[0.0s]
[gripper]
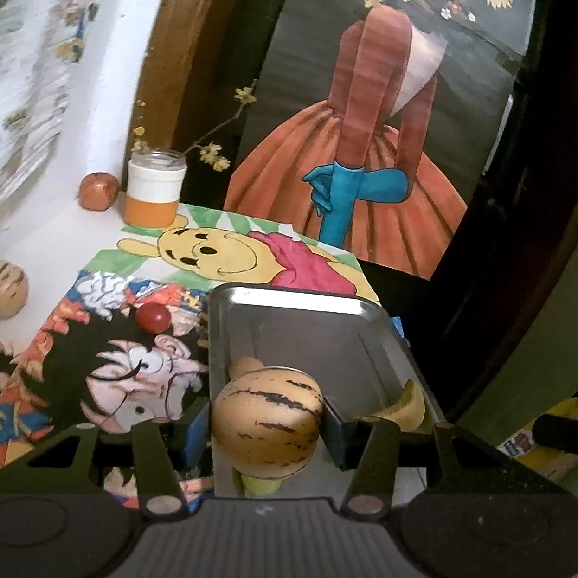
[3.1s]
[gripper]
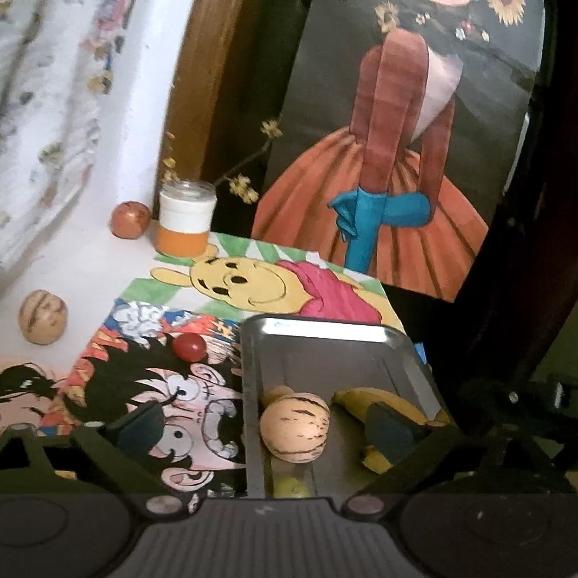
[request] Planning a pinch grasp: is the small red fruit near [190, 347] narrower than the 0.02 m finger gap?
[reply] no
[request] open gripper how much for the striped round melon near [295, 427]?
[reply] 0.050 m
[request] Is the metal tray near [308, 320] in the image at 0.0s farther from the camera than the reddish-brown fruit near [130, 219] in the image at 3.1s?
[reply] no
